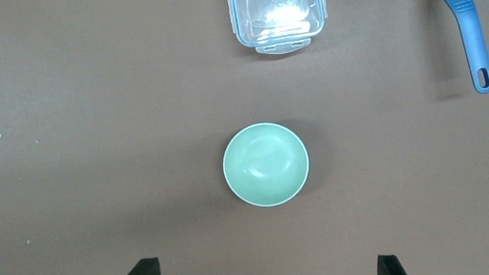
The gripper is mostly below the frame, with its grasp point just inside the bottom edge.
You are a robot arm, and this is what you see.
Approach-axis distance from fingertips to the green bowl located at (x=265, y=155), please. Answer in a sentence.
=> In the pointing direction, the distance still to close between the jaws and the green bowl located at (x=265, y=155) is 442 millimetres.
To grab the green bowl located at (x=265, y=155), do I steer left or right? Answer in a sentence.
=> With the gripper as reference, the green bowl located at (x=265, y=155) sits to the left.
